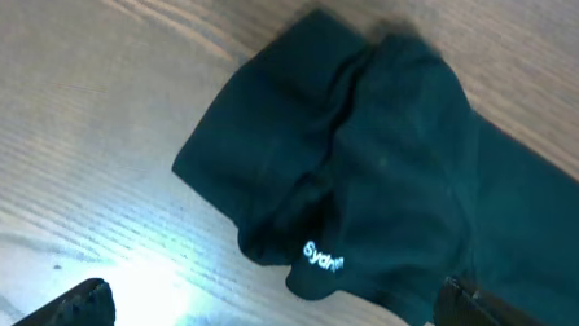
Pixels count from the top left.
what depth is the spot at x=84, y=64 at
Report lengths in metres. 0.314m
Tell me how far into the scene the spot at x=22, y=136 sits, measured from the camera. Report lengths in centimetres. 30.7cm
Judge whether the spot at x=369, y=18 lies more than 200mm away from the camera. Yep
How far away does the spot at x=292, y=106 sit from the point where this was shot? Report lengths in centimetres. 33.7cm
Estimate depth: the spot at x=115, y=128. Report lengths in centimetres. 31.9cm
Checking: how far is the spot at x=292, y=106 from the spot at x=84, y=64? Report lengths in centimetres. 16.3cm
